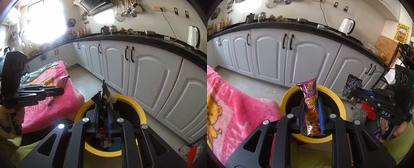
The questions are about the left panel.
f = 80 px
Query: Range to the crumpled black wrapper near (103, 97) in inches? No need to be exact. Spell it out.
Result: Four inches.
Query: From the camera, how far is the surface at (67, 40) in inches? No need to be exact. Spell it out.
Result: Seventy inches.
Query: Now find how far the crumpled black wrapper near (103, 97) is from the surface at (114, 59). I need it in inches. No need to be exact. Spell it out.
Result: Twenty-eight inches.
Query: How far off is the surface at (114, 59) from whoever took this picture in inches? No need to be exact. Spell it out.
Result: Thirty inches.
Query: Which is at less depth: the surface at (60, 98) or the surface at (127, 133)?
Result: The surface at (127, 133).
